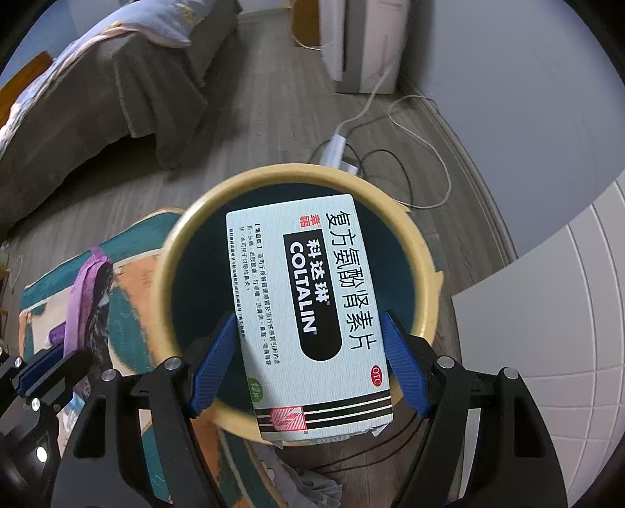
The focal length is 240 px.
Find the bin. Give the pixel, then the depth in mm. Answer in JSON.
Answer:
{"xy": [168, 281], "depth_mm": 198}

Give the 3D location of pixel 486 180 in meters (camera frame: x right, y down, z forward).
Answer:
(0.434, -0.185, 0.452)

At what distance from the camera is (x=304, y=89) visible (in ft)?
2.44

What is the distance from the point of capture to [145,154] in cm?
65.6

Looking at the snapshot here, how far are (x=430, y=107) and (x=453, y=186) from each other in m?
0.29

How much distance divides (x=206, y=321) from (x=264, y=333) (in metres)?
0.17

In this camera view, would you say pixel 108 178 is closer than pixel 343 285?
No

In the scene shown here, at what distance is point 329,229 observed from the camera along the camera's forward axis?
0.12 metres

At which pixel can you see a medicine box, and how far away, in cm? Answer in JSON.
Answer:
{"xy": [309, 309], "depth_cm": 11.1}

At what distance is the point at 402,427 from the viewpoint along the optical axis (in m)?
0.34

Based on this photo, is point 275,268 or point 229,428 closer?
point 275,268

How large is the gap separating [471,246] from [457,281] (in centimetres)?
10.6

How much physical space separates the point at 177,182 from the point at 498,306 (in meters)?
0.79

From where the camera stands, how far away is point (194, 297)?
0.768 ft

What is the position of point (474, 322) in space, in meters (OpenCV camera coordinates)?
(0.296, 0.120, 0.346)

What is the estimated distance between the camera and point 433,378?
6.7cm

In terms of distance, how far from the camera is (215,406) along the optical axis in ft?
0.50

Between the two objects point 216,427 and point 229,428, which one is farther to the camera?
point 216,427

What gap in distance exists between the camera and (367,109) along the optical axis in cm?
67.8
